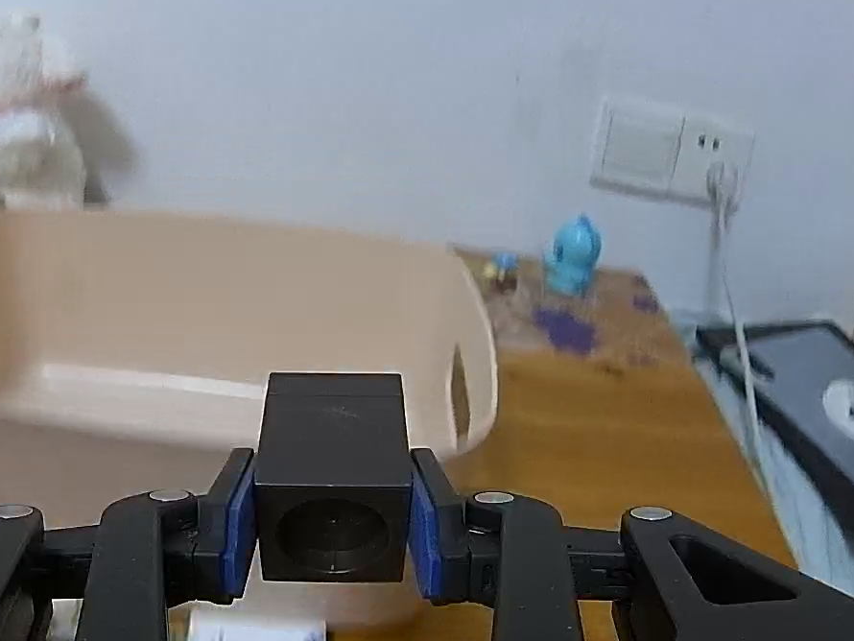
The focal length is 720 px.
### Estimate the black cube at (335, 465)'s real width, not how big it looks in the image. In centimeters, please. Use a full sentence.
For the black cube at (335, 465), the width is 2.8 centimeters.

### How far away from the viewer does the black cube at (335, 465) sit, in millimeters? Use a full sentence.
The camera is separated from the black cube at (335, 465) by 126 millimeters.

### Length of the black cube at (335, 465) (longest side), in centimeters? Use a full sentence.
The estimated length of the black cube at (335, 465) is 4.2 centimeters.

